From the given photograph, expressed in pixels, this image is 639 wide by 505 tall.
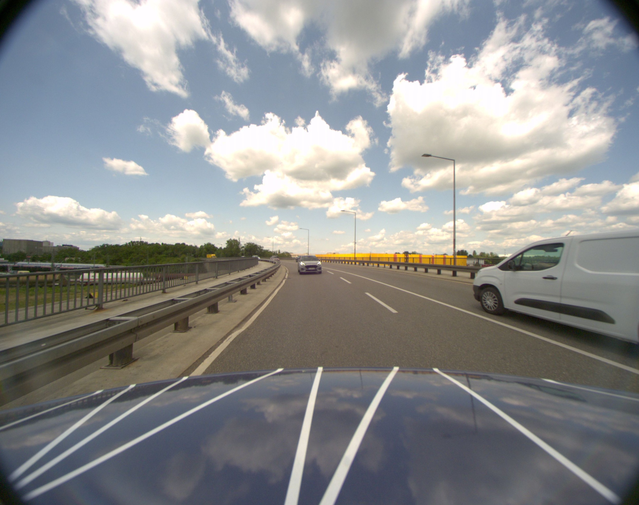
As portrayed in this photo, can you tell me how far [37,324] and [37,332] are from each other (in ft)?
2.59

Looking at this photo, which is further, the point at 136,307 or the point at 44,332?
the point at 136,307

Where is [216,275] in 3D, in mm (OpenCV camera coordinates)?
(-5795, 1125, 12436)

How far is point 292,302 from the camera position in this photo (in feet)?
26.3

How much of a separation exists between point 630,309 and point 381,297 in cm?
576

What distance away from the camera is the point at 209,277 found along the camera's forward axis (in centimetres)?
1150

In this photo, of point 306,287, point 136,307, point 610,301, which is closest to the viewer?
point 610,301

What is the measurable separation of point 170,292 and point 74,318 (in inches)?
140

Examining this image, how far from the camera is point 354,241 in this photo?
37.9m

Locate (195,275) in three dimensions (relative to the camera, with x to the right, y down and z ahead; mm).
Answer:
(-5624, 913, 10098)

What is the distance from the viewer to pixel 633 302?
2960mm

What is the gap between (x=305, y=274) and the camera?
60.9 feet

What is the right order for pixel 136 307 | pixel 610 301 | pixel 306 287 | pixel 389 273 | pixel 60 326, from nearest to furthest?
pixel 610 301 < pixel 60 326 < pixel 136 307 < pixel 306 287 < pixel 389 273

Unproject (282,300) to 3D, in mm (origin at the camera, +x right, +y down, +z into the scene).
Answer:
(-1431, 1687, 8309)

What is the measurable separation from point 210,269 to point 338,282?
6870 millimetres

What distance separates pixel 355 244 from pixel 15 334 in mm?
35337

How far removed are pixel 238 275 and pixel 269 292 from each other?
7.10m

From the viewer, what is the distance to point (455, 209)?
16852 mm

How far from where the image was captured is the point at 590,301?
3.40 m

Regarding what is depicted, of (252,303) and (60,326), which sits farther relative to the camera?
(252,303)

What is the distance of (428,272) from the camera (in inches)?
638

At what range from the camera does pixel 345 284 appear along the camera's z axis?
464 inches

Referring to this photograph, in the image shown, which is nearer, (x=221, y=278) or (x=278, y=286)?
(x=278, y=286)
